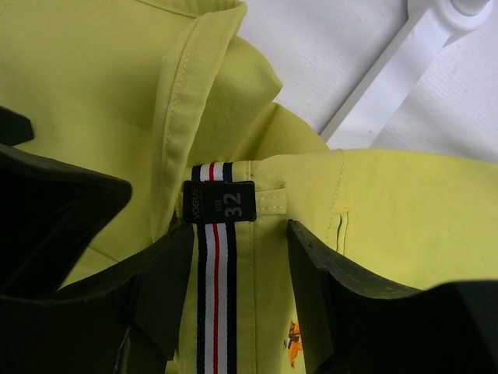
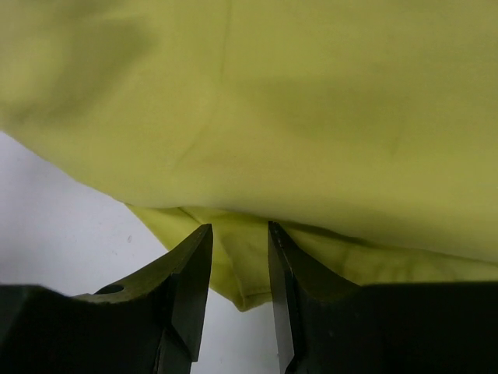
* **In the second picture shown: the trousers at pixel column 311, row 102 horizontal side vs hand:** Right.
